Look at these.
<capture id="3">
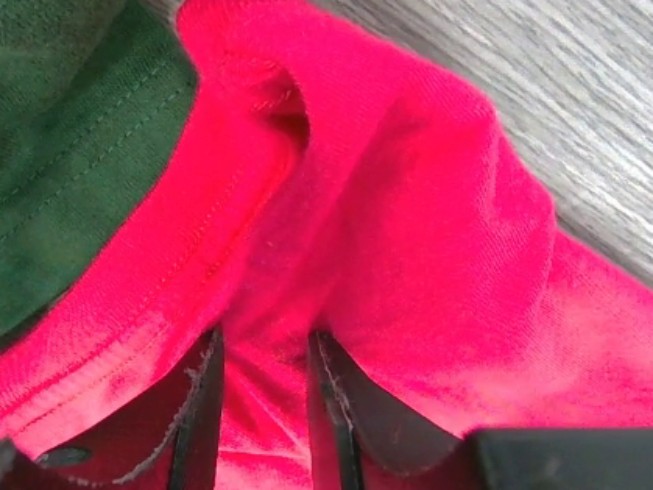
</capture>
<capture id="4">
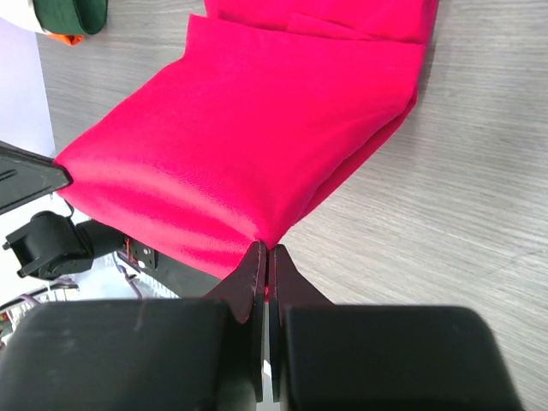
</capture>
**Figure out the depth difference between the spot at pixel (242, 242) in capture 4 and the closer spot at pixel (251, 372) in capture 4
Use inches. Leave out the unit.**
3.6

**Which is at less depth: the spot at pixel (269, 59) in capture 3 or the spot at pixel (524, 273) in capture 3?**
spot at pixel (269, 59) in capture 3

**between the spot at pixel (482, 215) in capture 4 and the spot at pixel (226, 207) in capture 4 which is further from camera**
spot at pixel (482, 215) in capture 4

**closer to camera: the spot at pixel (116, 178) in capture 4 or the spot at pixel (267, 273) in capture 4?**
spot at pixel (267, 273) in capture 4

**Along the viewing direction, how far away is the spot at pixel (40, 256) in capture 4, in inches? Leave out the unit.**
17.5

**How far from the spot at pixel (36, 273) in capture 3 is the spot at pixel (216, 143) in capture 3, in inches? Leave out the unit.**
2.1

